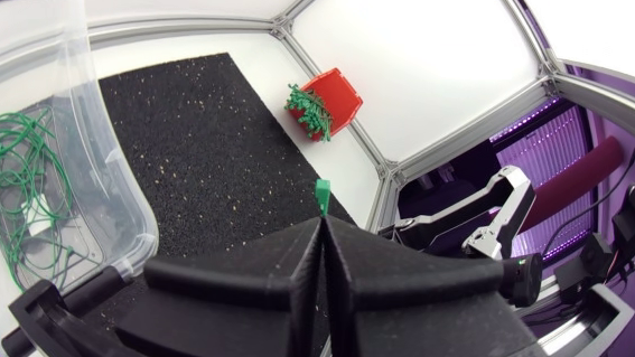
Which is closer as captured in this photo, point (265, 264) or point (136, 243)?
point (265, 264)

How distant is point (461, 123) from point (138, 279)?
95.3 cm

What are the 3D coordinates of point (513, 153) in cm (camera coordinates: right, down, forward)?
(209.0, -20.9, 211.7)

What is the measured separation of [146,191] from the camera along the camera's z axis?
0.288 metres

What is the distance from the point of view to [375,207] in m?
0.763

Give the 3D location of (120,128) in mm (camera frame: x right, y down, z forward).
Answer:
(-288, -65, 283)

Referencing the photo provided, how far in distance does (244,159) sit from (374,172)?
1.868 ft

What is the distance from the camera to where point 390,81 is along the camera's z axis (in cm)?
80.0

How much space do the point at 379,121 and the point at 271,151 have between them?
0.506m

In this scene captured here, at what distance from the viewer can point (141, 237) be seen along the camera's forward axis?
12.6cm

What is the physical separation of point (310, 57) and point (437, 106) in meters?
0.489

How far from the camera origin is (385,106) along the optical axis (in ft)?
2.790

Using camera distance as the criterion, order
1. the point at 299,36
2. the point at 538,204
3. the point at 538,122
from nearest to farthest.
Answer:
the point at 299,36 < the point at 538,204 < the point at 538,122

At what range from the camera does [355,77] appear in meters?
0.838

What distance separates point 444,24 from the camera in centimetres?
63.6

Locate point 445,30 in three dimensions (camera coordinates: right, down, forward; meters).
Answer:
(0.417, -0.471, 0.646)

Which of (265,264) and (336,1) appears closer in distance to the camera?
(265,264)

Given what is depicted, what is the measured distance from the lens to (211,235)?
342 mm

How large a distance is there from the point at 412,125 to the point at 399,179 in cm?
20.4

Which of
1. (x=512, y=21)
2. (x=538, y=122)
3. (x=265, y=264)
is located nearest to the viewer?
(x=265, y=264)

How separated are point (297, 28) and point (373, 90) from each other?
367mm

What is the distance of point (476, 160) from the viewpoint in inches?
67.30

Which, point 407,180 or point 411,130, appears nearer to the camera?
point 411,130
